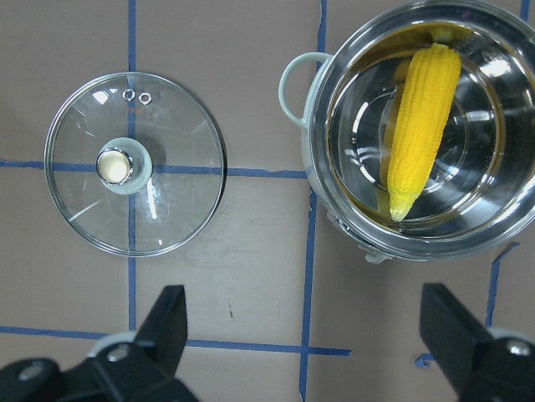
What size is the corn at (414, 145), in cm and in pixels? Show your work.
Real size ~ 18.7 cm
Opposite edges: (396, 221), (440, 44)
Size in the image = sqrt((440 - 396)**2 + (221 - 44)**2) = 182 px
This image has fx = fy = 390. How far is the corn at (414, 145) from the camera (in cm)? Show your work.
Depth = focal length * real size / size in the image = 390 * 18.7 / 182 = 40.1 cm
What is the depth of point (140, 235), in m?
0.523
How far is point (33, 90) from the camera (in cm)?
50.8
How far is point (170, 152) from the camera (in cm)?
50.8
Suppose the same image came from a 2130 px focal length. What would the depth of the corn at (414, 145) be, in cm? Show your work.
Depth = focal length * real size / size in the image = 2130 * 18.7 / 182 = 218.9 cm
